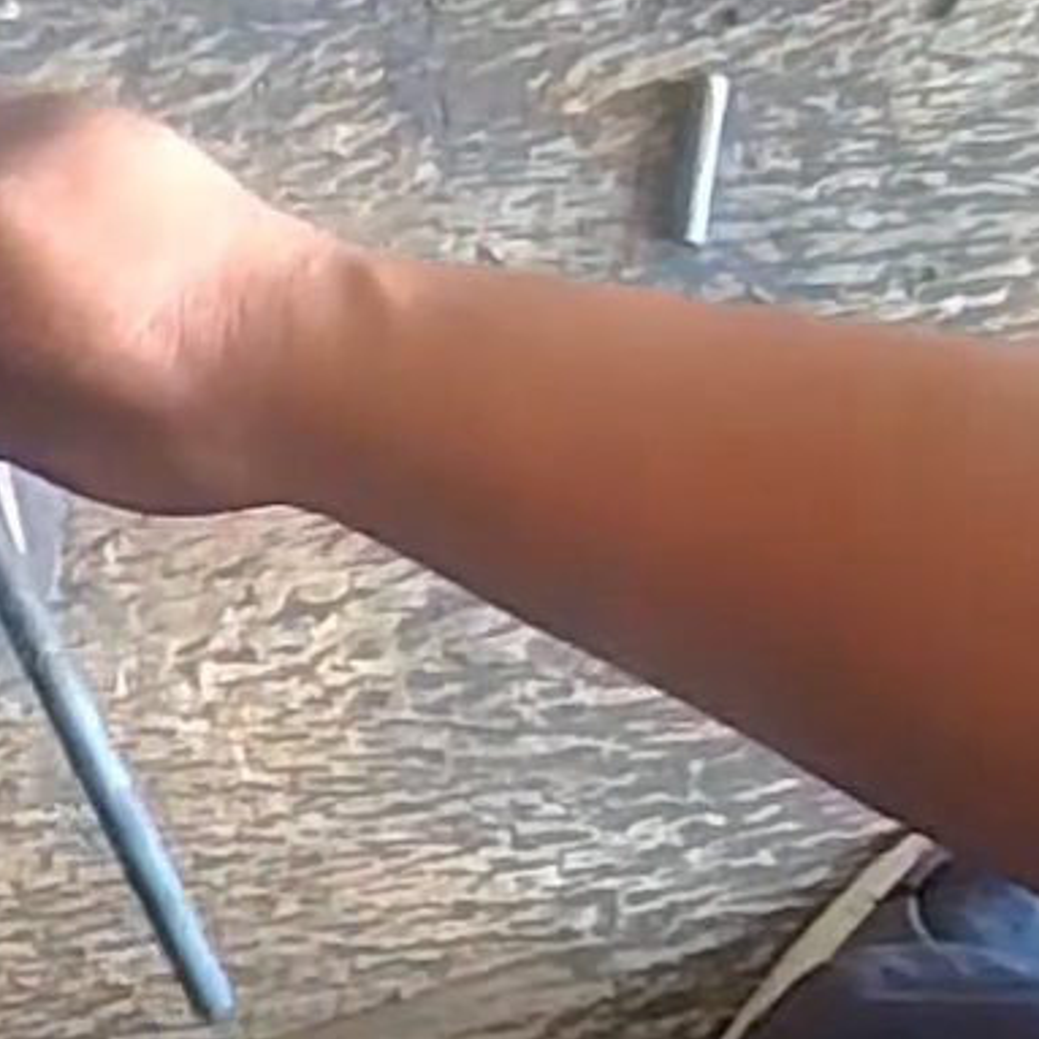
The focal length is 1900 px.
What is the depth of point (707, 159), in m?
0.639
